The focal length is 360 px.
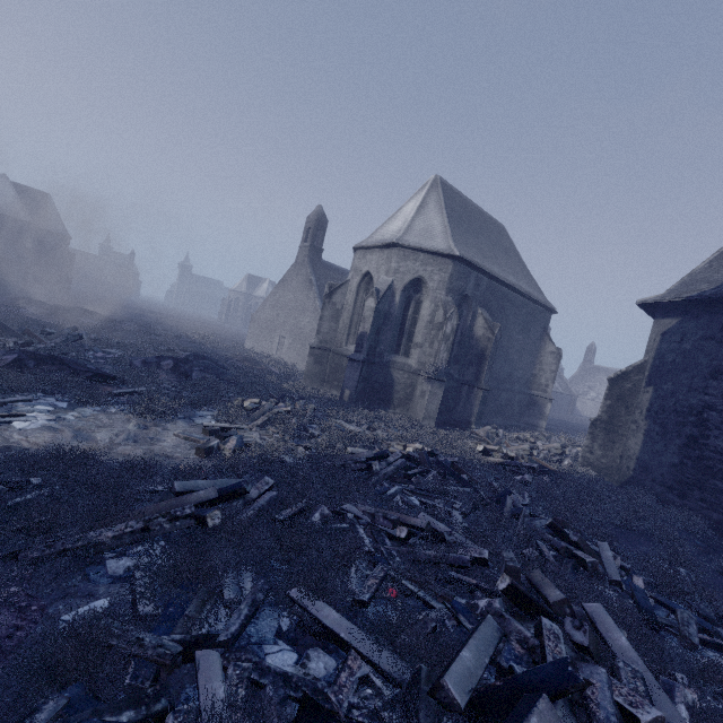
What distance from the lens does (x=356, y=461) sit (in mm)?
7926

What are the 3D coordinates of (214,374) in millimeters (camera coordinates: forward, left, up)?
(14562, 5939, -523)

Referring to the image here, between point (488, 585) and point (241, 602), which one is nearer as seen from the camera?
point (241, 602)

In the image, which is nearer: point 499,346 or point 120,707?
point 120,707

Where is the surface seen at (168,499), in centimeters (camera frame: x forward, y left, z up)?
(472, 252, -181)

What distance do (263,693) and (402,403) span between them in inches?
541

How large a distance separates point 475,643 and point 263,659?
1996 millimetres

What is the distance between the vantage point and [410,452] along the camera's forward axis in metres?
9.80

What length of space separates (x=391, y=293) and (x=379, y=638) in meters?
13.8

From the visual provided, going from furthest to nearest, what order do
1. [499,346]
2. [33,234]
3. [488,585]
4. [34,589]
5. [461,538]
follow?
[33,234], [499,346], [461,538], [488,585], [34,589]

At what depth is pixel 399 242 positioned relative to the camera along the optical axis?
15820 mm

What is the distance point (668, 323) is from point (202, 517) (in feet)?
54.5

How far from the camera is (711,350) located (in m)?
11.6

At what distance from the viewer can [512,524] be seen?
7051 mm

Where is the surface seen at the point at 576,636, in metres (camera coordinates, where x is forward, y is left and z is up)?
(3.64, -2.17, -2.77)

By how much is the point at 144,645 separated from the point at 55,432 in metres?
5.78

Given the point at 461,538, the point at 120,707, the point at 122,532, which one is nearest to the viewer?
the point at 120,707

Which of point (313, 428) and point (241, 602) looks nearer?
point (241, 602)

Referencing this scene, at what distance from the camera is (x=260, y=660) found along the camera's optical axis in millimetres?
3129

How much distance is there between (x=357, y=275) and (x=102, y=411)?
1205cm

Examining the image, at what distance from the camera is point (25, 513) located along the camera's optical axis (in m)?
3.94

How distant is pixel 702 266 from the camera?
13.7 m

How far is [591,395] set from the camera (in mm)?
59844
